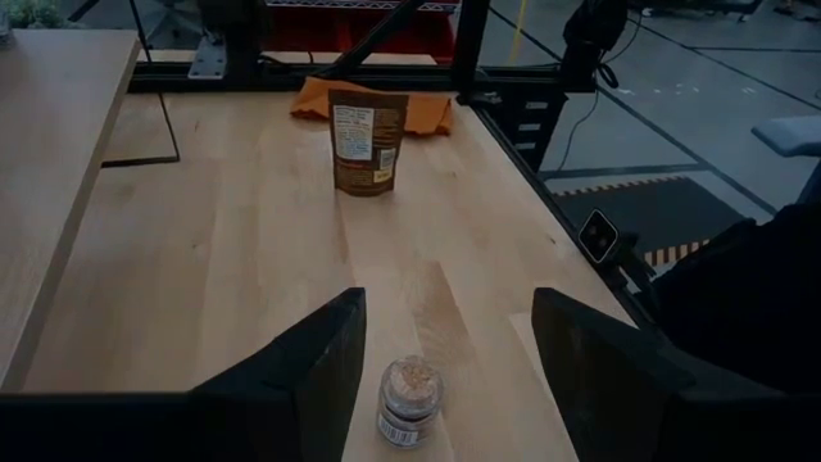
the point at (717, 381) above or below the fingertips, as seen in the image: below
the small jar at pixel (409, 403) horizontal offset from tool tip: left by 1.3 cm
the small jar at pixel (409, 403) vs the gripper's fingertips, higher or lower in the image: lower
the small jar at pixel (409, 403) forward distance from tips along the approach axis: 10.4 cm
